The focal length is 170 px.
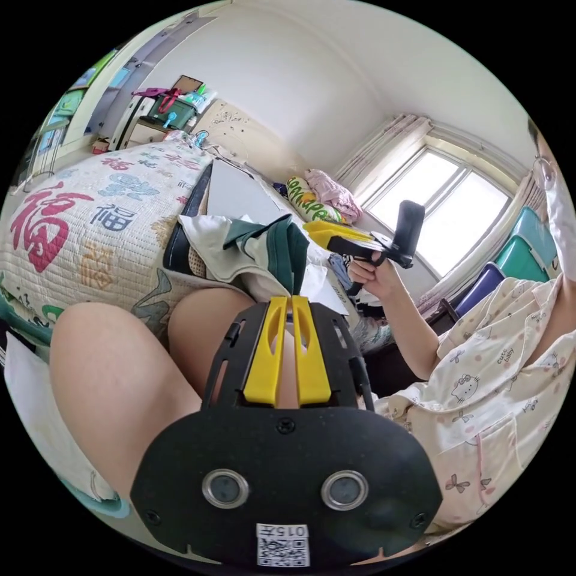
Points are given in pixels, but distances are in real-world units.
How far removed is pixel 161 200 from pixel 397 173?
12.493 feet

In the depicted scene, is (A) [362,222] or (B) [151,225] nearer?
(B) [151,225]

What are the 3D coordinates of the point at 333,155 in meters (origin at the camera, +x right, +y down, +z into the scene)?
(0.922, -3.011, 2.862)

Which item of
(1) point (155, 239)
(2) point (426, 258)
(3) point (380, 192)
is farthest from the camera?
(3) point (380, 192)

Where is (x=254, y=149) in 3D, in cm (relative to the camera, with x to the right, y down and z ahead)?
(-66.1, -265.5, 236.3)

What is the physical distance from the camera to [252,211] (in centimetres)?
80.1

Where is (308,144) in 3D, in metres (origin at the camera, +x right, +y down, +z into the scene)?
(0.359, -3.015, 2.580)

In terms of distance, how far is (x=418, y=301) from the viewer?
1.619 m

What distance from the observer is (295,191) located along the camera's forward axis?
8.418ft

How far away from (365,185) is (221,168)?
2.508 metres

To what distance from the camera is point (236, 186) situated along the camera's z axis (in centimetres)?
101.9

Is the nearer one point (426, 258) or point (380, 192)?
point (426, 258)

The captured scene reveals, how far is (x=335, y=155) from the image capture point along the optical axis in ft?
9.437

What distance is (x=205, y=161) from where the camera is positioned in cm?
117.7

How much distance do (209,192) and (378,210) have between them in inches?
122.95

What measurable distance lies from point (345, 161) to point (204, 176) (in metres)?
3.465

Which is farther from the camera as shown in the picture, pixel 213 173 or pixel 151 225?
pixel 213 173

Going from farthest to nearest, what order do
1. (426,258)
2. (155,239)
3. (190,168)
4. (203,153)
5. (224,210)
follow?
(426,258) > (203,153) > (190,168) > (224,210) > (155,239)

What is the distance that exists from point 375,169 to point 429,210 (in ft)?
3.976

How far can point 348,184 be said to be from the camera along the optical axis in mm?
2723

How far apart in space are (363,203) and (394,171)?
97.5cm

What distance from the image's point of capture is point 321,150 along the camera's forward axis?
8.952 ft

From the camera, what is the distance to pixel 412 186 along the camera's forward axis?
7.313 feet
